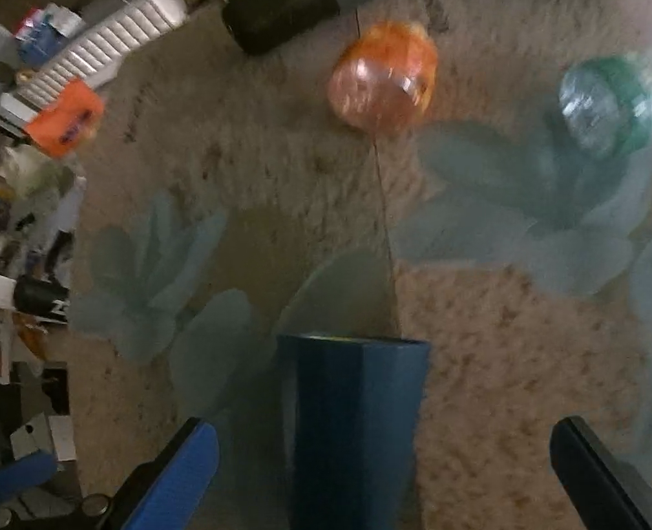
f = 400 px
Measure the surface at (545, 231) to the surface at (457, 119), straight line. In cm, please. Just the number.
9.7
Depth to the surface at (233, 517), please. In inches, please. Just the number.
9.1
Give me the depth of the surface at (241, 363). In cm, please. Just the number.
25.6
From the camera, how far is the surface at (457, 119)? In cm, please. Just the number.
24.8
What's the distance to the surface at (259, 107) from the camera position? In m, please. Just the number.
0.311
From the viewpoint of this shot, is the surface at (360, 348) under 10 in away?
Yes.
